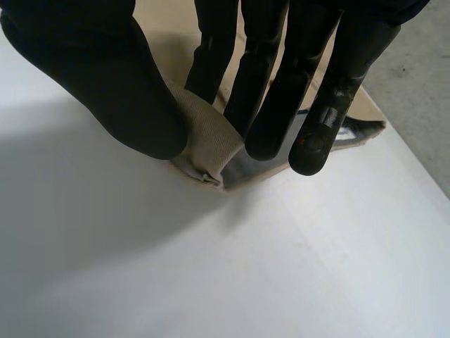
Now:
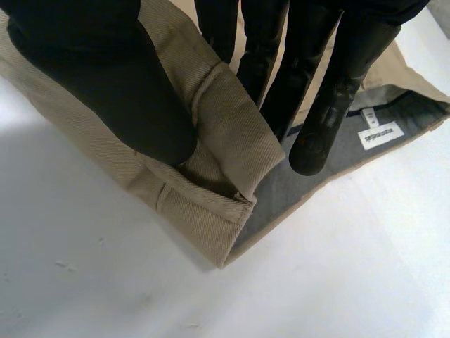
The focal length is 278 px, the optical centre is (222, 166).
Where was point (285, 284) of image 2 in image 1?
out of view
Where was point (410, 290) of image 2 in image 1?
out of view
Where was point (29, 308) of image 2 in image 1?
out of view
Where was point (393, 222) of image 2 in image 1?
[360, 297]
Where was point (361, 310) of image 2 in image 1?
out of view
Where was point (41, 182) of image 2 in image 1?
out of view
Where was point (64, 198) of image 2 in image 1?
out of view
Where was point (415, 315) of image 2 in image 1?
out of view
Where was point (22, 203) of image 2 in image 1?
out of view
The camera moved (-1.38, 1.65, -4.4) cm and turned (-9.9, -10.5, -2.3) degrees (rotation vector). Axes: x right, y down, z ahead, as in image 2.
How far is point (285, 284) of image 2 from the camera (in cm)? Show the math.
Same point in image 1: out of view, so can't triangulate
Estimated depth ≈ 15.8 cm
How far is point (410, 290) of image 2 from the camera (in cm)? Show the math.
Same point in image 1: out of view, so can't triangulate
Estimated depth ≈ 21.0 cm
